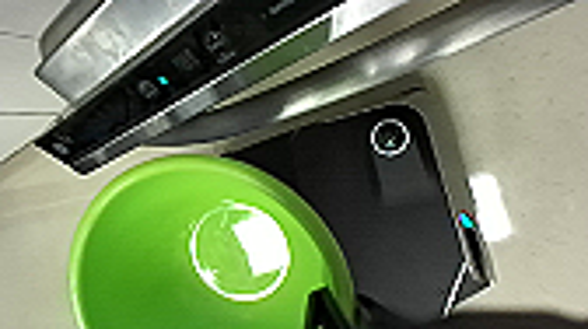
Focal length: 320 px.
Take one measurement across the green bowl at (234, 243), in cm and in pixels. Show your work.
Physical size ≈ 13.4 cm
Opposite edges: (75, 243), (334, 243)
Size in the image = 334 - 75 = 259 px
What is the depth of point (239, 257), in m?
0.19
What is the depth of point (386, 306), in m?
0.48
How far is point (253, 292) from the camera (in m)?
0.19
